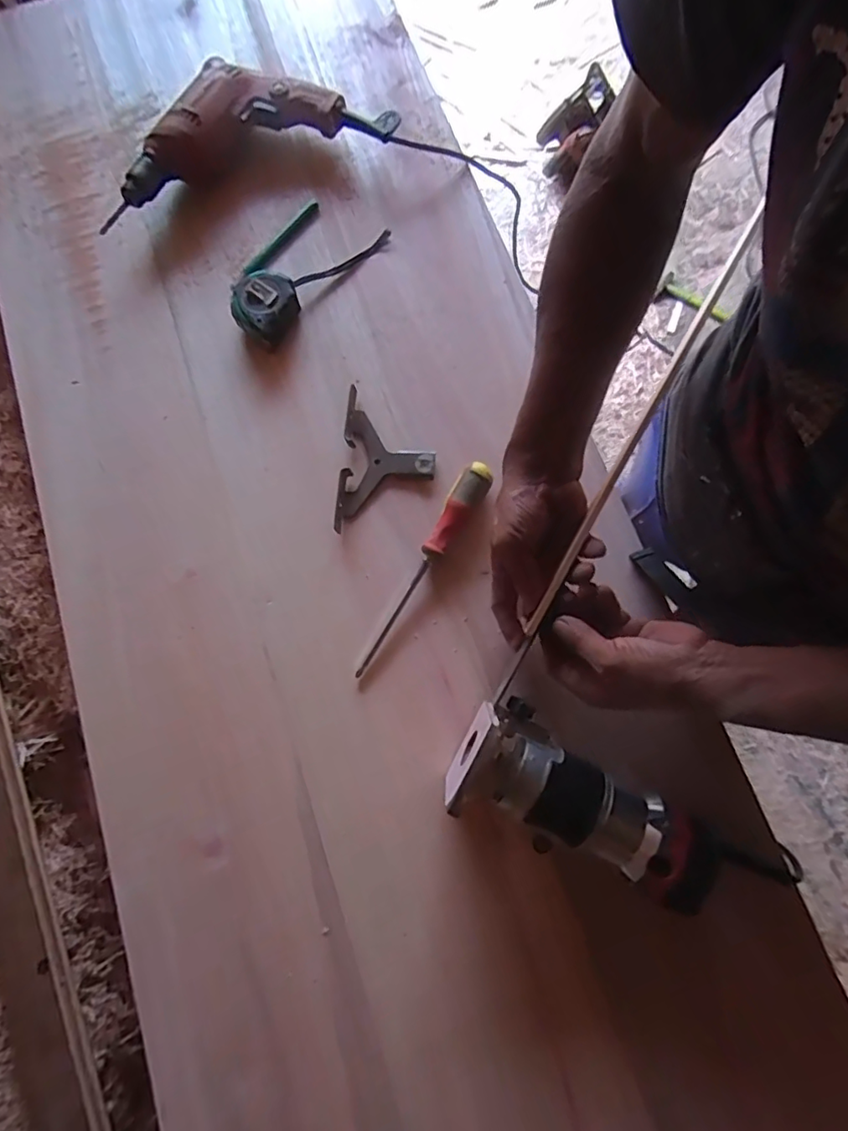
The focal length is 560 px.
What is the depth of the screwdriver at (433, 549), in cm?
54.1
